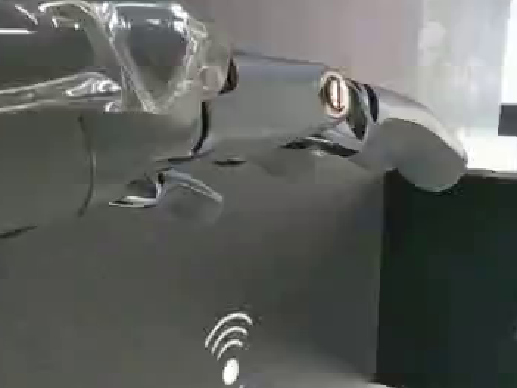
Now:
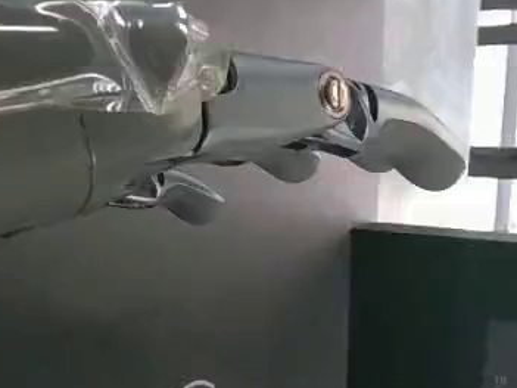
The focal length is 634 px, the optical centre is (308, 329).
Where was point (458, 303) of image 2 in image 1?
[494, 245]
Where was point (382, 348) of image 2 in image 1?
[414, 293]
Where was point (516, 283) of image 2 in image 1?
out of view
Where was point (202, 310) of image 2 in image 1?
[240, 242]
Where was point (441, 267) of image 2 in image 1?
[477, 209]
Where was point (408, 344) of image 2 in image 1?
[441, 288]
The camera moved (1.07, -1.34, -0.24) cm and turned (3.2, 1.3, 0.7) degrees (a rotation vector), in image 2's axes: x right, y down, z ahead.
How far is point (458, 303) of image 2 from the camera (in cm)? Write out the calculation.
Match in image 1: (494, 245)
Lens distortion: small
Without the rotation = (494, 245) rotated by (-3.2, -1.3, -0.7) degrees = (477, 279)
Disparity in y = 279 - 303 = -24 px
Pixels from centre = 279 - 329 = -50 px
Depth = (focal length × move down - pixels from centre × move ahead) / disparity = (634 × (-1.34) - (-50) × (-0.24)) / (-24) = (-849.56 - 12) / (-24) = -861.56 / (-24) = 35.9 cm
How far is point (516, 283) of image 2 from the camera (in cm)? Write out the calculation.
Match in image 1: out of view, so can't triangulate
Estimated depth ≈ 34.7 cm
